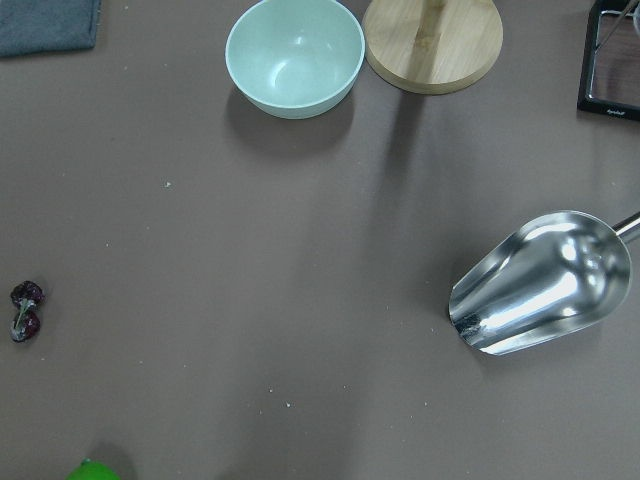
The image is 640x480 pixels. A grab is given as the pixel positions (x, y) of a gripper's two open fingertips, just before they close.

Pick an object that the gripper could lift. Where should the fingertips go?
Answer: [[25, 269], [40, 354]]

